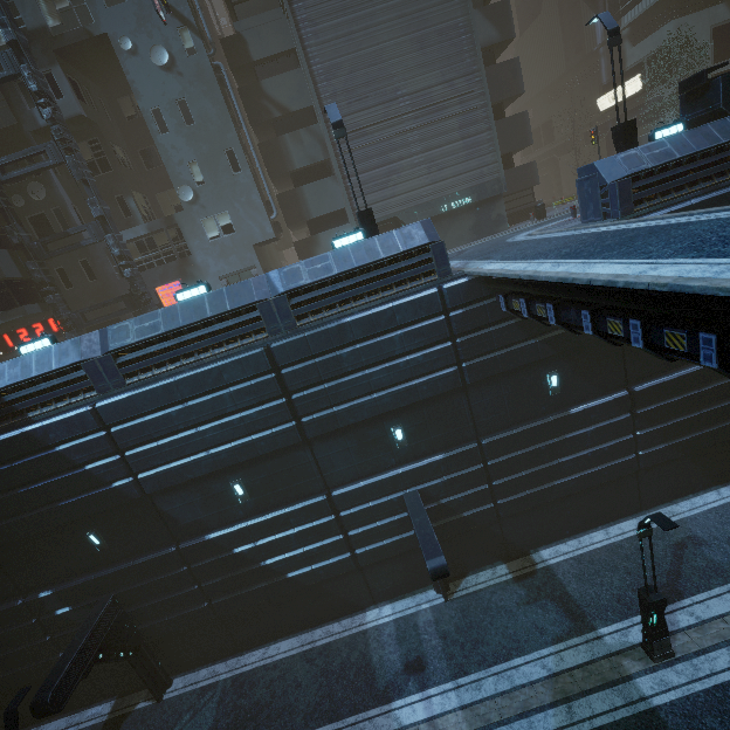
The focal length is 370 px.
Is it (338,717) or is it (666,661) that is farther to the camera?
(338,717)

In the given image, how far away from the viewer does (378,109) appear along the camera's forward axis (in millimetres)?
20578

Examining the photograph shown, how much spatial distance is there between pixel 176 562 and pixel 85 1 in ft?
89.9

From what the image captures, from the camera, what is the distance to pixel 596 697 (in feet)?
35.3

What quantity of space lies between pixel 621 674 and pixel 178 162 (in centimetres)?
2964

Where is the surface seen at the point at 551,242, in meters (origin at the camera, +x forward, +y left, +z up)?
(12.42, -6.17, 4.03)

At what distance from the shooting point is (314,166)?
24128mm

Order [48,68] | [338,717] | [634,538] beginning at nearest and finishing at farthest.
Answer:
[338,717]
[634,538]
[48,68]

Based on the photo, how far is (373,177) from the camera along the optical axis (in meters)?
21.4

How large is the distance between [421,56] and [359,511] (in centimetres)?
2306

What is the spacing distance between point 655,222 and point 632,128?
7.33 meters

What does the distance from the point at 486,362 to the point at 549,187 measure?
4674cm

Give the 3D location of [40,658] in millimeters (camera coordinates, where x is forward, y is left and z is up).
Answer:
(14447, 12630, -11408)

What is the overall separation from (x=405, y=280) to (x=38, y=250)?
20.7 meters

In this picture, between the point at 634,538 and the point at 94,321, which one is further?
the point at 94,321

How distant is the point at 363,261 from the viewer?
12378 mm

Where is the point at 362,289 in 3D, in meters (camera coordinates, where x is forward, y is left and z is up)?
(12.47, 0.10, 2.50)

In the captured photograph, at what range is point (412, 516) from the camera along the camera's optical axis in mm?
12863

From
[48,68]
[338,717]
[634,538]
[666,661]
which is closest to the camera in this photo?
[666,661]

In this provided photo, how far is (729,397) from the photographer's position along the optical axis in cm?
1458

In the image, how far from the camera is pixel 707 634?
37.0 feet

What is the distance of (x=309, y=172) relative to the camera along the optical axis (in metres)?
24.2
